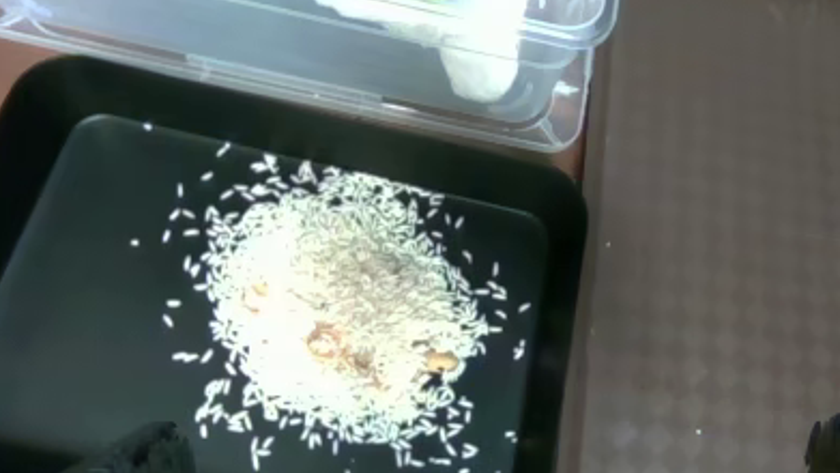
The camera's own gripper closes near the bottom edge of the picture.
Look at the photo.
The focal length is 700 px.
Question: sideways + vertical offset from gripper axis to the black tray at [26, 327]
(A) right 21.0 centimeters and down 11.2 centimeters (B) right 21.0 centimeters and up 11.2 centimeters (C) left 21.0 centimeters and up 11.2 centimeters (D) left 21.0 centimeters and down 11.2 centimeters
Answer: D

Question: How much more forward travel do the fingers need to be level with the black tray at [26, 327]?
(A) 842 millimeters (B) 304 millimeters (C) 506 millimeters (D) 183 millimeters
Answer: D

